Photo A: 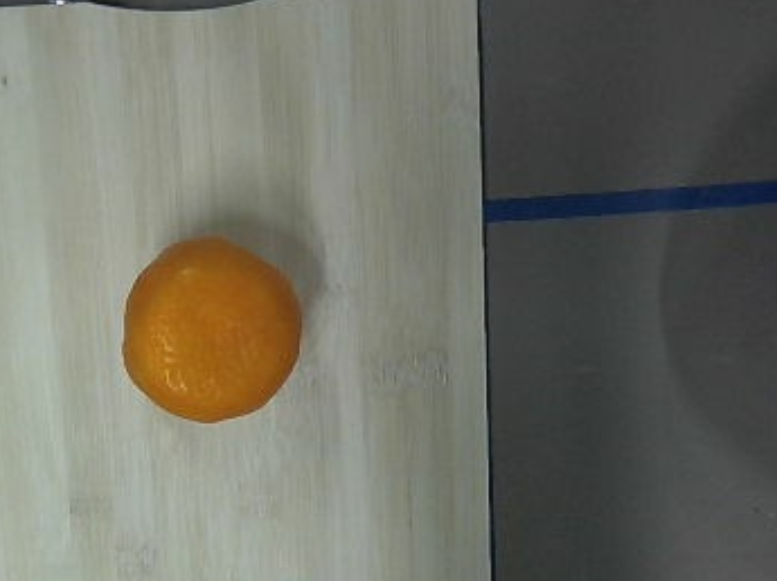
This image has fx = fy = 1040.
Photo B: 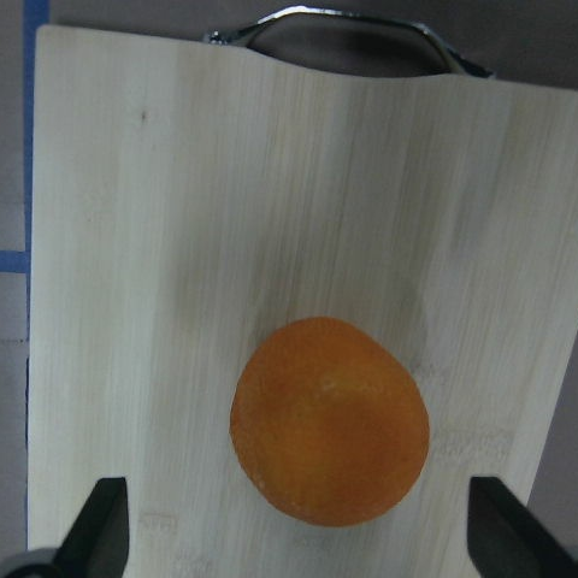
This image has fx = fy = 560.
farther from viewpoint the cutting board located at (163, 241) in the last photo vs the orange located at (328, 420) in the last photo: The cutting board.
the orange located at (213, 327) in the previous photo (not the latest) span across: 2.7 inches.
